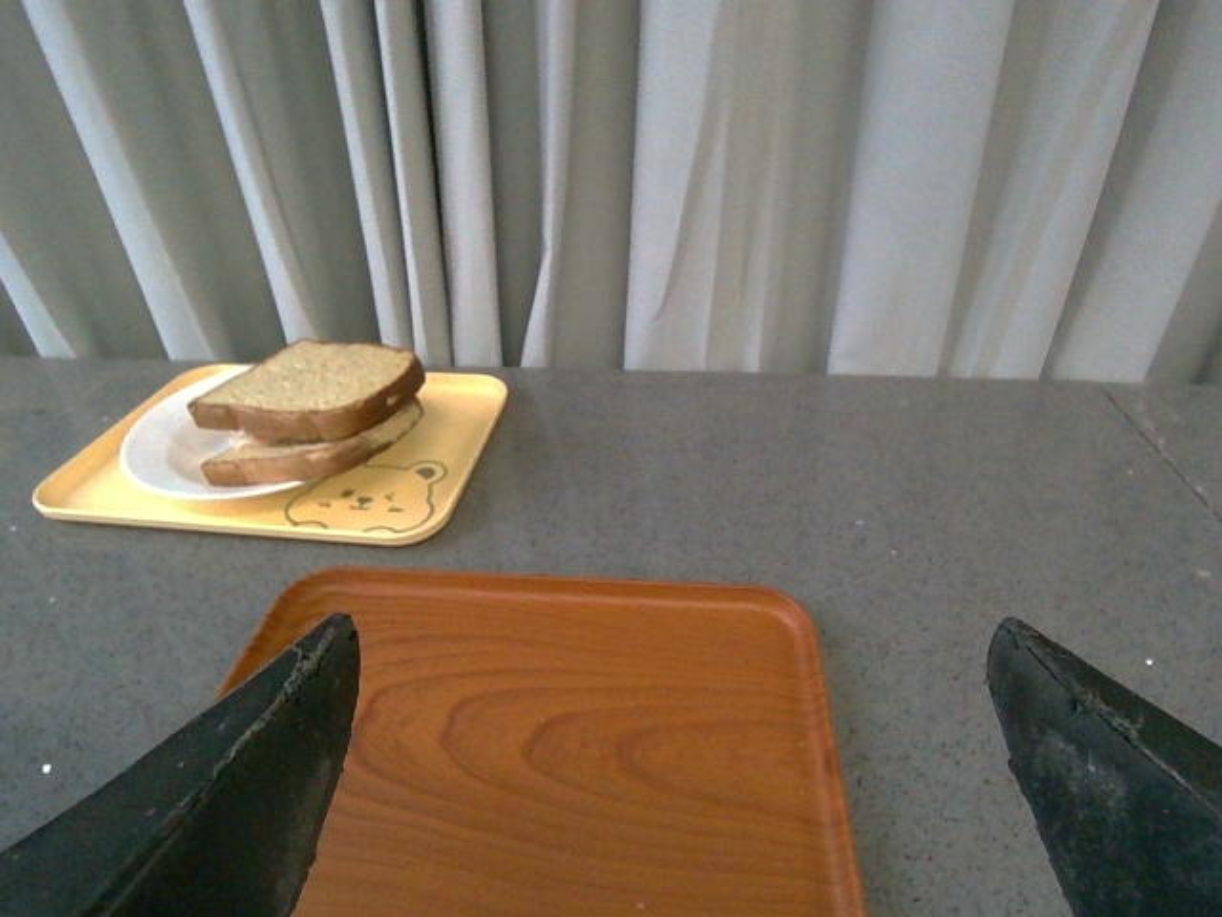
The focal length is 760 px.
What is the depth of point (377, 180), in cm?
61.9
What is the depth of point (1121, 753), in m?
0.08
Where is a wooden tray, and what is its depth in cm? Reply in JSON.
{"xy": [575, 746], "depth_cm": 36.7}
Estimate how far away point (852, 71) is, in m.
0.56
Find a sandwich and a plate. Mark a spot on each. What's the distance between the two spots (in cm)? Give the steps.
Sandwich: pixel (312, 411), depth ≈ 49.8 cm
Plate: pixel (163, 449), depth ≈ 57.0 cm
Difference in the image plane ≈ 14.4 cm
Depth difference = 57.0 - 49.8 = 7.2 cm
Distance = √(difference in the image plane² + depth difference²) = √(14.4² + 7.2²) = 16.1 cm
